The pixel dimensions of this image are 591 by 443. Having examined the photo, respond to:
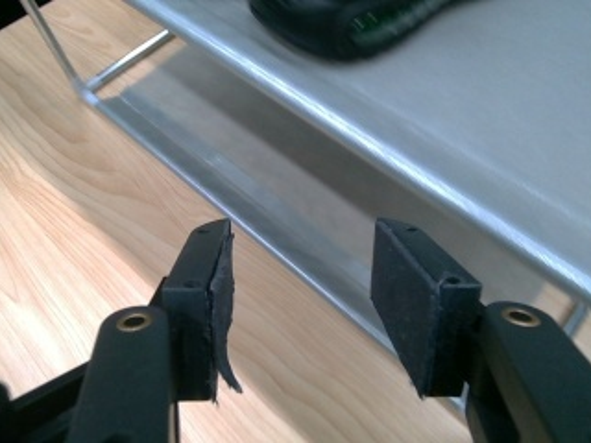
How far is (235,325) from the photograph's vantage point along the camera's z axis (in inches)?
11.98

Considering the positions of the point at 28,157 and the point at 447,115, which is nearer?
the point at 447,115

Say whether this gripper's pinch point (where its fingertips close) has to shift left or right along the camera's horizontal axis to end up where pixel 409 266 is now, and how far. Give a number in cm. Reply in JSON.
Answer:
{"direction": "right", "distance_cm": 2.2}

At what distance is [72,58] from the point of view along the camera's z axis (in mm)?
436

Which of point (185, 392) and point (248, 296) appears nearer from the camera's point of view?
point (185, 392)

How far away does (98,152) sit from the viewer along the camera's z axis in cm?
37.8

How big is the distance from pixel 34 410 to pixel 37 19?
0.384 meters

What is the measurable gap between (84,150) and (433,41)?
0.331m

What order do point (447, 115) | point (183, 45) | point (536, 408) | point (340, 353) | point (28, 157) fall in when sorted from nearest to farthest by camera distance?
point (536, 408), point (447, 115), point (340, 353), point (28, 157), point (183, 45)

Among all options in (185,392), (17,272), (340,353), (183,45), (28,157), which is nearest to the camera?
(185,392)

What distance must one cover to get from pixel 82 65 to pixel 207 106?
0.162 meters

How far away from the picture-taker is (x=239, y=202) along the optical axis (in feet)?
1.156

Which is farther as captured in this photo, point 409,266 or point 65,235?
point 65,235

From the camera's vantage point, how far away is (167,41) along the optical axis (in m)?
0.447

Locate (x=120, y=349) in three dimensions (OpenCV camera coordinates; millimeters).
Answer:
(-27, 20, 60)

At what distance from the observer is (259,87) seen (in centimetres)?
16.5

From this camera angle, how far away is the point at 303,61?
17.5 centimetres

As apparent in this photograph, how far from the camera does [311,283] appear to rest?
0.319 metres

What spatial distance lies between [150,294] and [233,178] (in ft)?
0.411

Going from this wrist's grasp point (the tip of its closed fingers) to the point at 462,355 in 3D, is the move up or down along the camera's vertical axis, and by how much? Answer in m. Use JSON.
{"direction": "down", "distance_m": 0.017}

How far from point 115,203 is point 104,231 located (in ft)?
0.092

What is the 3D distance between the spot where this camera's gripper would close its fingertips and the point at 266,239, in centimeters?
22.6

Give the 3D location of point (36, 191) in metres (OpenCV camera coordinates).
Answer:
(-0.242, -0.028, 0.357)

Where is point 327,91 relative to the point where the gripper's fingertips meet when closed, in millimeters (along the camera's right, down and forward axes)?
(11, -61, 50)

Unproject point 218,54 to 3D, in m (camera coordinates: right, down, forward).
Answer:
(-0.033, -0.073, 0.172)

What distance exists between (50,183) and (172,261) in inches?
5.85

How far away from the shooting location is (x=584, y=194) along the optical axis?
148 millimetres
